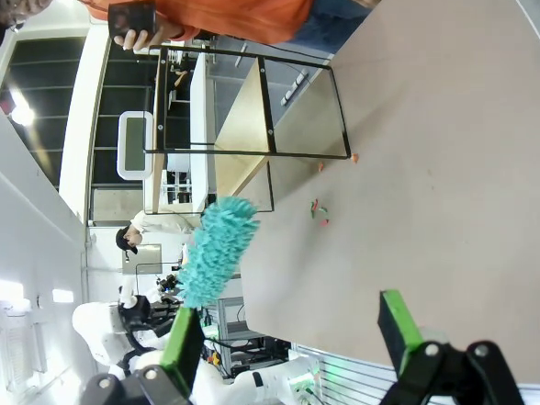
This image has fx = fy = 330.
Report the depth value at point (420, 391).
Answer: Approx. 0.076m.
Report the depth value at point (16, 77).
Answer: Approx. 5.190m.
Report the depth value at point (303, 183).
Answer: Approx. 0.773m.
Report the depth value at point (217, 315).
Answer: Approx. 2.367m.
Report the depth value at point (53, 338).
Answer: Approx. 3.281m.
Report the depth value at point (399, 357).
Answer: Approx. 0.100m.
